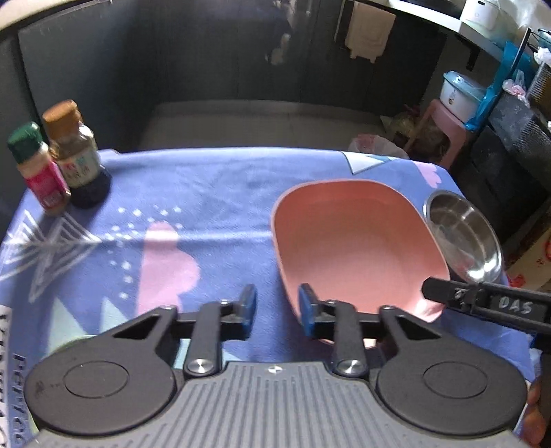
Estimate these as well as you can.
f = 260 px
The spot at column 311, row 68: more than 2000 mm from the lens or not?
Nope.
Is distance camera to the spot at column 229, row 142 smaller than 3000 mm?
Yep.
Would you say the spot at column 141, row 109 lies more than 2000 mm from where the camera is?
Nope.
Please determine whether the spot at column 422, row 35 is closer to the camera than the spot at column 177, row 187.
Nope.
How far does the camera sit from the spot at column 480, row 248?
246 mm.
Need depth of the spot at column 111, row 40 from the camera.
505 mm.
